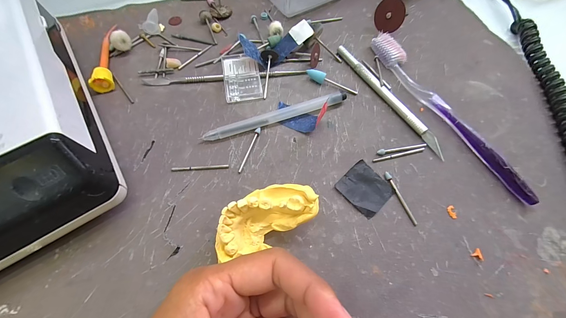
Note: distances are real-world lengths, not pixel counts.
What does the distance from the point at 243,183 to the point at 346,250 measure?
0.088m

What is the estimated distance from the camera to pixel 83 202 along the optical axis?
0.139 meters

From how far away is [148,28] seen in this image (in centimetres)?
24.5

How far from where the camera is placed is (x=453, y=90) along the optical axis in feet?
0.740

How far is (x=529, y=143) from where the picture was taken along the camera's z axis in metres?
0.201

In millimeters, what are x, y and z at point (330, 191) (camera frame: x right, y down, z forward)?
(36, 24, 183)

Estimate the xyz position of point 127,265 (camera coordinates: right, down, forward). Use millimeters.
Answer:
(-102, 70, 159)

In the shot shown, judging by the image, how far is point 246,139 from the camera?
20.1cm

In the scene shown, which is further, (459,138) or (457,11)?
(457,11)

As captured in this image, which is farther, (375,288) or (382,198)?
(382,198)

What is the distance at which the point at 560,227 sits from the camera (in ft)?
0.567

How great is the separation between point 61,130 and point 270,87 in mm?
152

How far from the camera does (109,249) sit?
0.164 meters

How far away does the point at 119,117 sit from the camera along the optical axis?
0.209 meters

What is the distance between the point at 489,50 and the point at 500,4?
0.274 feet

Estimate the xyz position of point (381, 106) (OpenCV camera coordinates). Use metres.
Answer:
(0.088, -0.047, 0.217)

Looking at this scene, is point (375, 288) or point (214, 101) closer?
point (375, 288)

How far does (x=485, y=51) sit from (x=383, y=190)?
0.196 metres

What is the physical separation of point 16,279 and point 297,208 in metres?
0.184

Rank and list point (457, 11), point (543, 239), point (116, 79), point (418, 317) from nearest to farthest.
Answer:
point (418, 317)
point (543, 239)
point (116, 79)
point (457, 11)

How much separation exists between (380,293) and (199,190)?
14.2 centimetres

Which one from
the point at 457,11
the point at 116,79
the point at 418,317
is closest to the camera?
the point at 418,317

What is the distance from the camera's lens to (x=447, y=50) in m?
0.248
